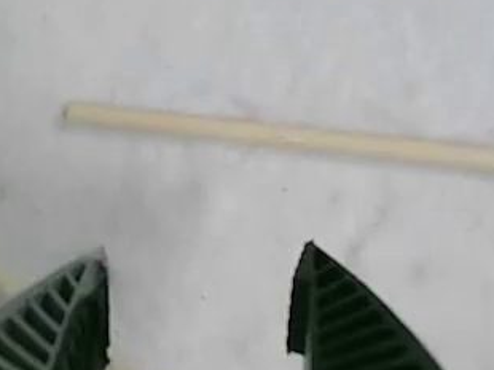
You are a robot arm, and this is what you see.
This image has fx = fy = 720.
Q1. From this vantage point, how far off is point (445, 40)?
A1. It's roughly 0.202 m from the lens.

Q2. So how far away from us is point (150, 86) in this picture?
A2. Around 0.197 m.

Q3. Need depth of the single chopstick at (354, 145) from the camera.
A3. It's 0.193 m away.

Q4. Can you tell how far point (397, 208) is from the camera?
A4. 0.190 m.

